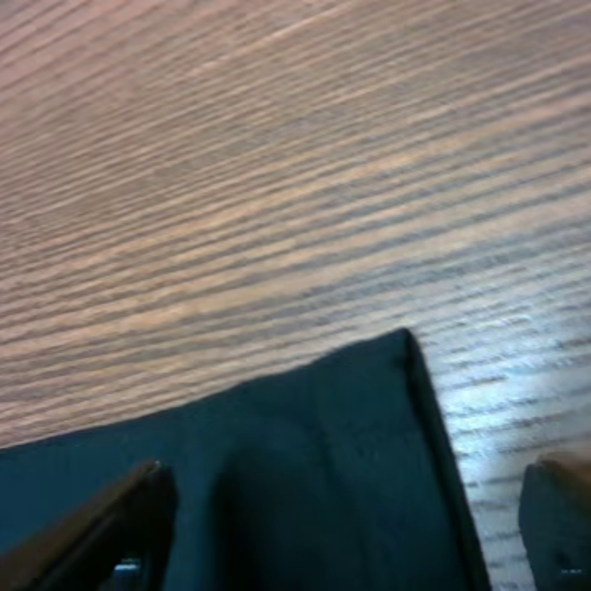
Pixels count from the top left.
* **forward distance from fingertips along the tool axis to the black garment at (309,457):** 0.7 in.
